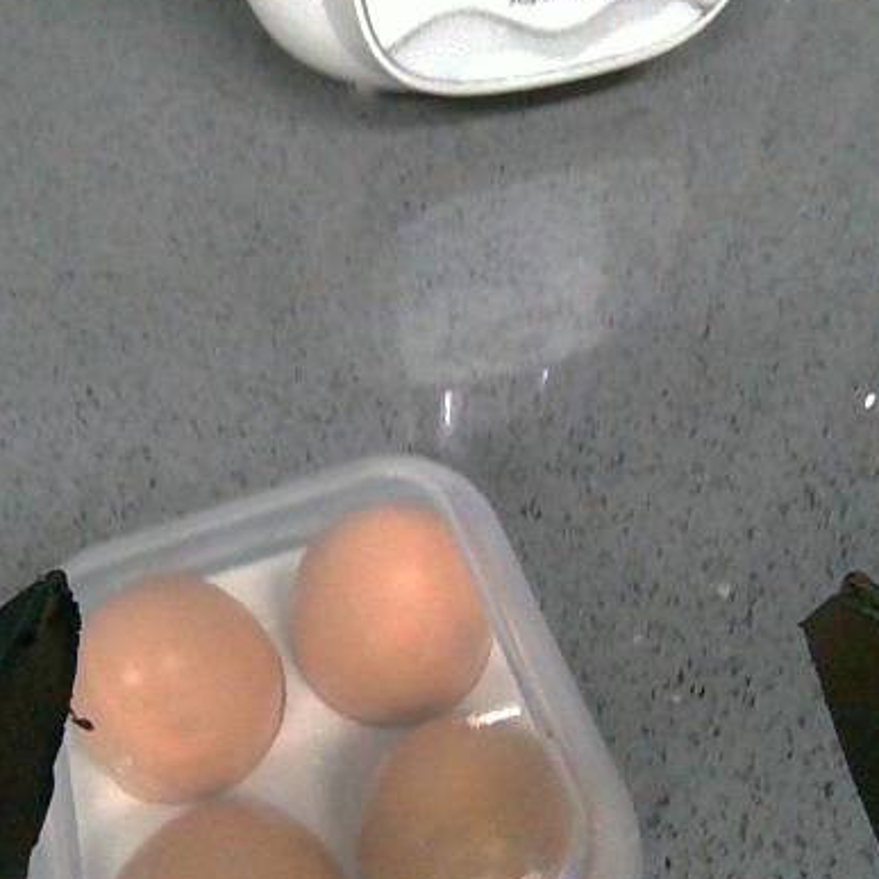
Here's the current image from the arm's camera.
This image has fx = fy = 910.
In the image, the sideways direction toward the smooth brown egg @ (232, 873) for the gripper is left.
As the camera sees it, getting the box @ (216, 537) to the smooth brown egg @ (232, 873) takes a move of 0.7 centimeters to the right, 4.9 centimeters down and 3.1 centimeters back.
